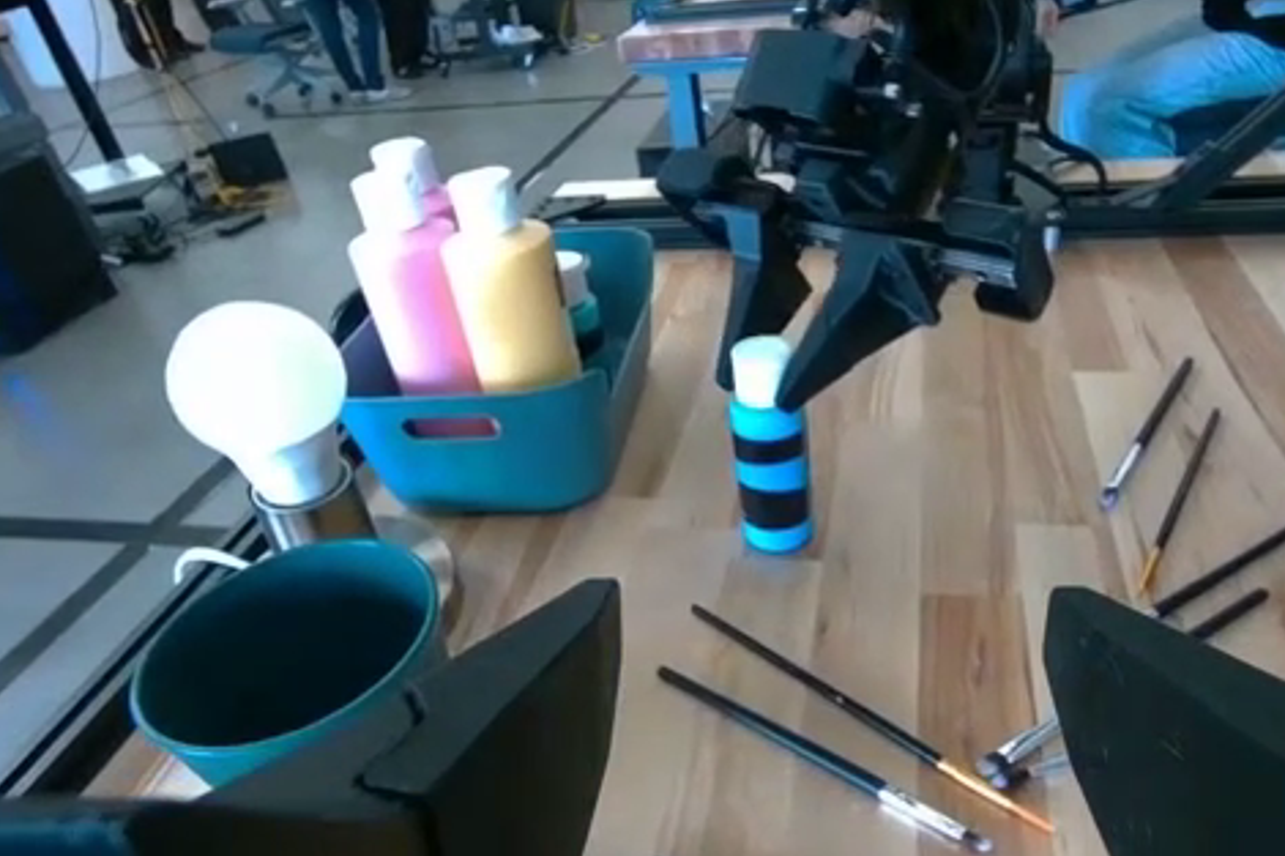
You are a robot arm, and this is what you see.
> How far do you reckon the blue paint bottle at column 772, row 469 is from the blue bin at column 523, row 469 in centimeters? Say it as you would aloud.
Thirteen centimetres.
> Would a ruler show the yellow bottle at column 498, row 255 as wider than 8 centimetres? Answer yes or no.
No.
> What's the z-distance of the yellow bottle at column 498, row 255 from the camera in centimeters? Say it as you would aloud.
Thirty-nine centimetres.
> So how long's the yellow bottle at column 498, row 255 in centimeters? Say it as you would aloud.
Ten centimetres.
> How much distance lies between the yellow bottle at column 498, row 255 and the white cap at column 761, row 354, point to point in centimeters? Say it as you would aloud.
Twelve centimetres.
